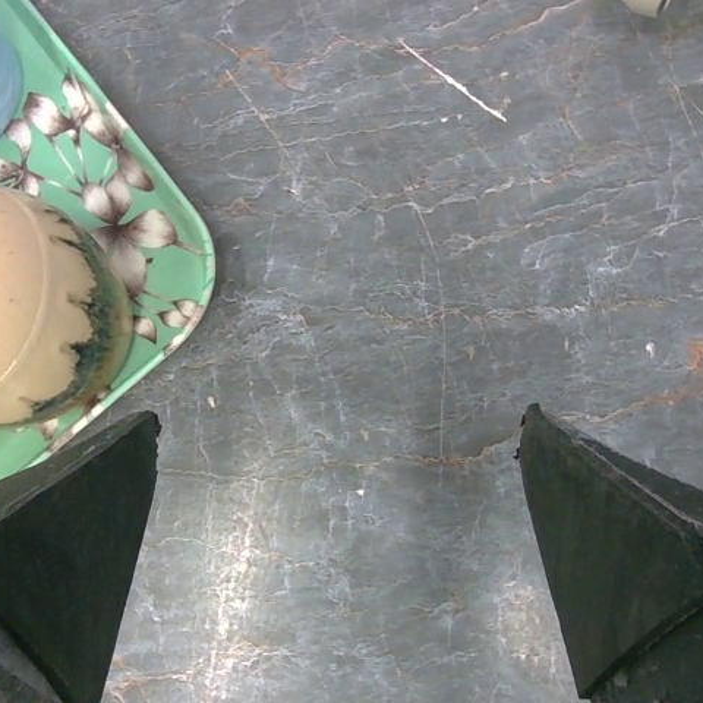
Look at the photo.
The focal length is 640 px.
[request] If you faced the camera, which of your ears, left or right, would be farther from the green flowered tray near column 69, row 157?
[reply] left
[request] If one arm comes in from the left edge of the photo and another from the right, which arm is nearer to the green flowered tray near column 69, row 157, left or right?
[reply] left
